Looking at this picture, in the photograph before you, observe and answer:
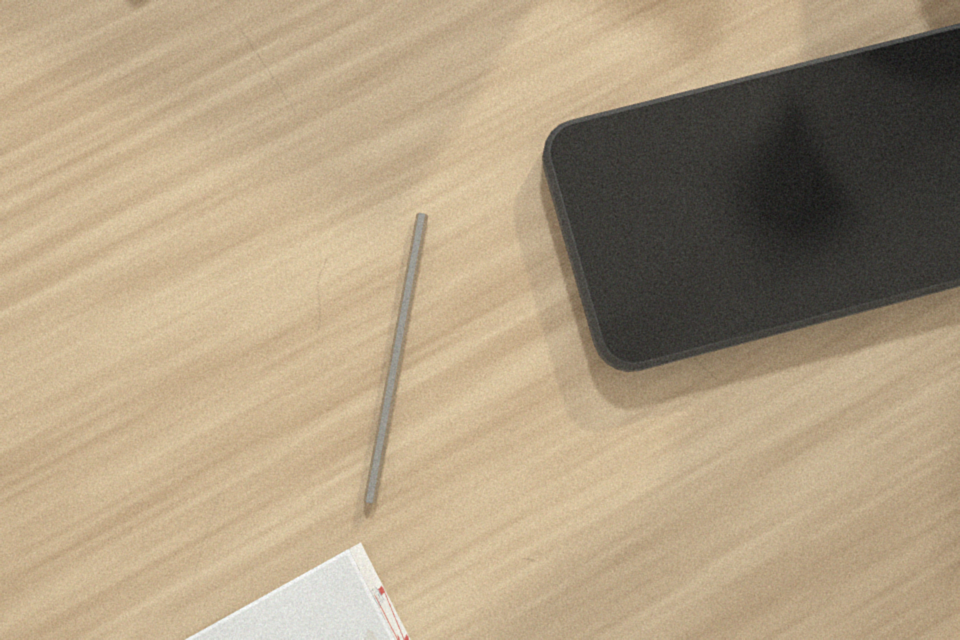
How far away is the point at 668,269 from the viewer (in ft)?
0.870

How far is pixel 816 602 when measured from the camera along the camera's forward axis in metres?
0.258

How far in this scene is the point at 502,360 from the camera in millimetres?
269

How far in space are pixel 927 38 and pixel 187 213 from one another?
0.731 ft

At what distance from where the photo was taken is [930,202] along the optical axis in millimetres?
269

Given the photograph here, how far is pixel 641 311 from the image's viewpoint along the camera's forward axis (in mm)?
263

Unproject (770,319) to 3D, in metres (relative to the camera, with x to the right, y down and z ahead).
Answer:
(0.081, 0.000, 0.263)

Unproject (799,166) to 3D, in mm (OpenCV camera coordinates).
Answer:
(91, -44, 271)

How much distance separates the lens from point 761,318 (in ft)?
0.863

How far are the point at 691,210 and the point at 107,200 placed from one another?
0.554ft

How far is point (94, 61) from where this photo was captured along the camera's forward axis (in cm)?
28.3

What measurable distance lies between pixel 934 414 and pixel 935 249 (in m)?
0.047

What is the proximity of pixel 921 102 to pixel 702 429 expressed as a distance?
115mm

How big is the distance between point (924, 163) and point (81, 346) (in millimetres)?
246

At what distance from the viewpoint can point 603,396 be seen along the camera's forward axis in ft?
0.877

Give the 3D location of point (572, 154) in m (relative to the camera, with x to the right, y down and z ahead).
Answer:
(0.026, -0.047, 0.271)

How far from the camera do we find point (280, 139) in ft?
0.917
